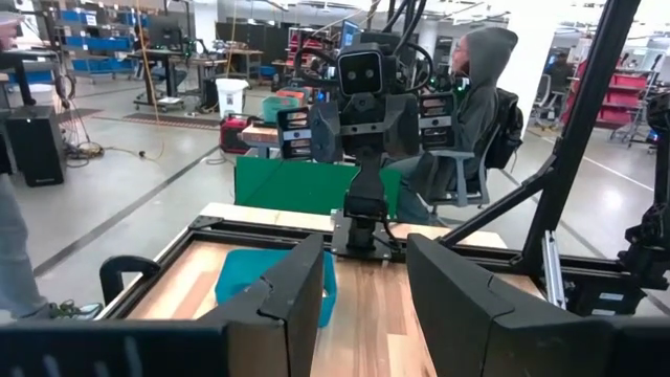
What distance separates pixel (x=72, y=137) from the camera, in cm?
377 cm.
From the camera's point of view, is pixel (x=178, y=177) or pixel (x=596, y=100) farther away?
Pixel (x=178, y=177).
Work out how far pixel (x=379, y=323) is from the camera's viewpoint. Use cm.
56 cm.
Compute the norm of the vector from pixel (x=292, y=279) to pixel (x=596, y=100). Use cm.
70 cm.
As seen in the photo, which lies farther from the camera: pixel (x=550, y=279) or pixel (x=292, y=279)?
Pixel (x=550, y=279).
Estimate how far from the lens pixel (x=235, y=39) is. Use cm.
511 cm.
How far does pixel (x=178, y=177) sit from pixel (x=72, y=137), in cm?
155 cm.
